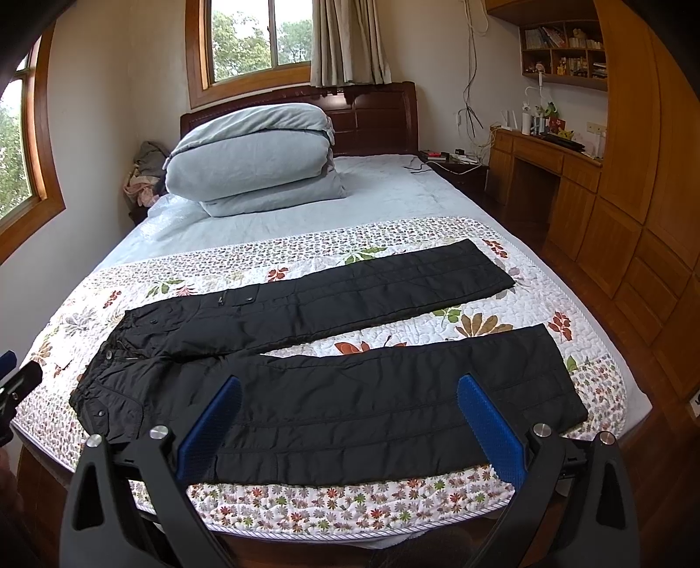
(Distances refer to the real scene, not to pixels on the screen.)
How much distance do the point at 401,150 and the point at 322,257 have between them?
157.7cm

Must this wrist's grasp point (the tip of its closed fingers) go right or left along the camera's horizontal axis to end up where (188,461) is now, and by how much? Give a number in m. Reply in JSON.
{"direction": "left", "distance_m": 0.054}

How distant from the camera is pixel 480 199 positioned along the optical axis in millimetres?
1838

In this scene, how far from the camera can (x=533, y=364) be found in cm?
34.0

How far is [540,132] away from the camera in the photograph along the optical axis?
1.477 meters

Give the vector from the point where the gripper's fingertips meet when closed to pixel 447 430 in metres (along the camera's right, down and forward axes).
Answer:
(0.128, 0.136, 0.173)

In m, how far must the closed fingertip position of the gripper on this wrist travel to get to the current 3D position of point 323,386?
0.271

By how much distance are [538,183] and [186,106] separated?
3.126 metres

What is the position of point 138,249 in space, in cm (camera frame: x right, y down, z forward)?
(-93.7, -21.5, 92.0)

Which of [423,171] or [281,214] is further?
[423,171]

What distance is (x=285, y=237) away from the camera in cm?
83.8

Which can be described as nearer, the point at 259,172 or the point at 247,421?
the point at 247,421

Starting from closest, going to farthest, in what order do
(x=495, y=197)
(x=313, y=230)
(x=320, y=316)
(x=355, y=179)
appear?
(x=320, y=316), (x=313, y=230), (x=355, y=179), (x=495, y=197)

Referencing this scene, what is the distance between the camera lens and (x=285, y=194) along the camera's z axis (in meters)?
1.027

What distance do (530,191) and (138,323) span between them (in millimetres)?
2529

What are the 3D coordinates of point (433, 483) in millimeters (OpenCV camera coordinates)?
(104, 228, 260)

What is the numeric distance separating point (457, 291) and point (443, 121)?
198.3cm

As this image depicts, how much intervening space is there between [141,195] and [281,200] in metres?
1.767

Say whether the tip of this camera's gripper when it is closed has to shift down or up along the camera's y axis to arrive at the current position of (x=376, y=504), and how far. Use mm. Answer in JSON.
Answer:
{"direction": "down", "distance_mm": 208}

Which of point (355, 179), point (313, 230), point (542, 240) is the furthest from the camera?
point (542, 240)

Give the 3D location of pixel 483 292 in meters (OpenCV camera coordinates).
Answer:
(0.276, -0.011, 0.506)

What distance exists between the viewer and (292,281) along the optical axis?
0.626 meters

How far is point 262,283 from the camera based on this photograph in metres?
0.633

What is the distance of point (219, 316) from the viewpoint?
536 millimetres

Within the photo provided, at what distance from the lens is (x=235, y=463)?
0.939 ft

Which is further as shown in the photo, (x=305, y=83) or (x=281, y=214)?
(x=305, y=83)

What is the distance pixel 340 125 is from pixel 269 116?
3.355 ft
